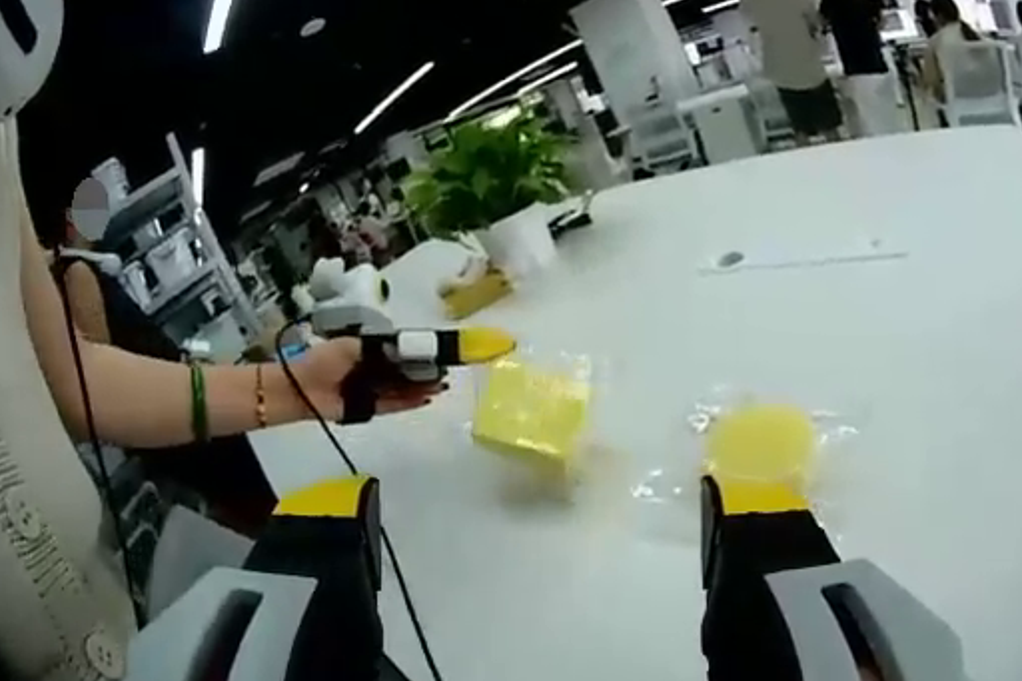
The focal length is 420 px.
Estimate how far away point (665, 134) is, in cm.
326.7
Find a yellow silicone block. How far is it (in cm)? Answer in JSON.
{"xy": [529, 412], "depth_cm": 34.2}
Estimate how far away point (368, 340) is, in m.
0.335
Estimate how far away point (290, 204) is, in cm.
504.4
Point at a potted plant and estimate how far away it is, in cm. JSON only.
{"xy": [486, 184], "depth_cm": 72.1}
